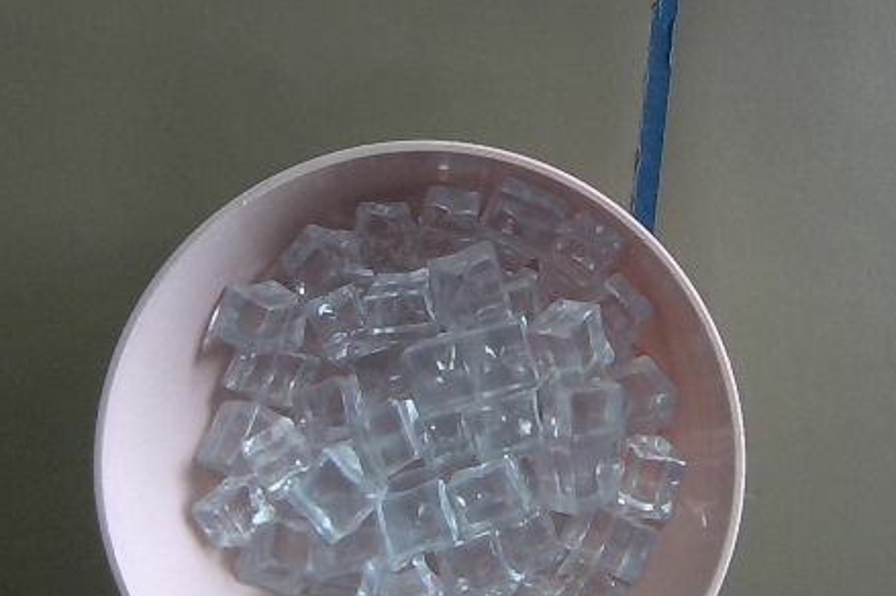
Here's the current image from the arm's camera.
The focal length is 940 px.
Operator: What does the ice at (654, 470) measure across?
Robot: 2.2 cm
